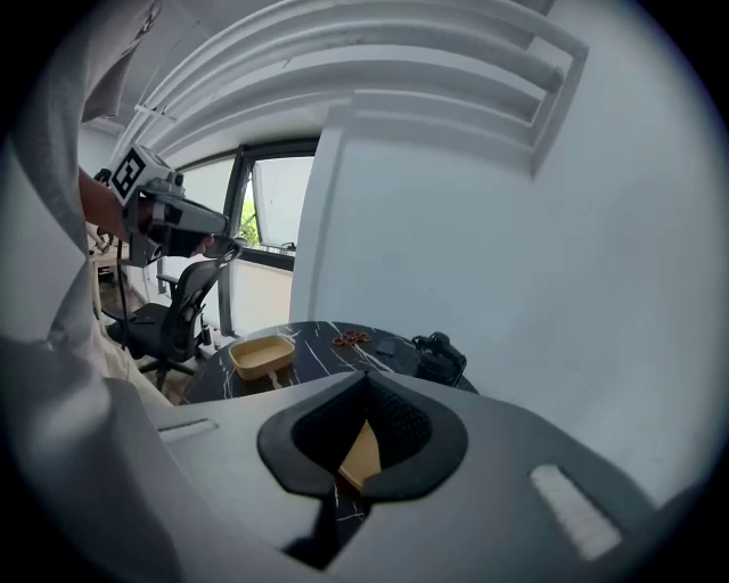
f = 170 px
Find the distance between point (386, 170) and the camera. (in inches) Answer: 25.9
Figure out the depth difference between point (215, 286) and the closer point (327, 164)
(in inches) Answer: 21.7
the camera and point (261, 268) less than 20 inches apart? Reply YES or NO. Answer: NO.
Measure the straight-line distance from point (261, 268) to point (452, 206). (in inches) Answer: 49.9
